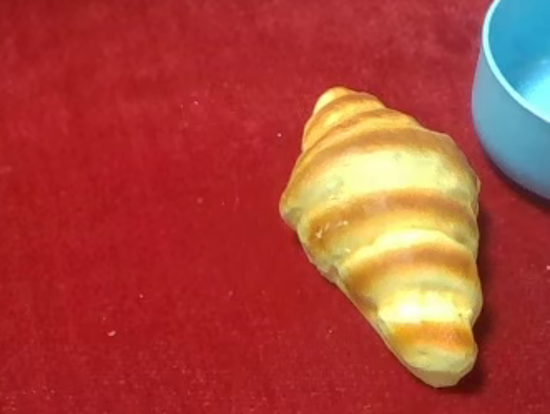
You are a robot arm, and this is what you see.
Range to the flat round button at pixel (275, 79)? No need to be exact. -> I don't see the flat round button anywhere in the frame.
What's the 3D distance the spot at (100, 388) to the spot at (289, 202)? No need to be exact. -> 10 cm or so.
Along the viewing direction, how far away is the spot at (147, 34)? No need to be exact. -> Around 49 cm.
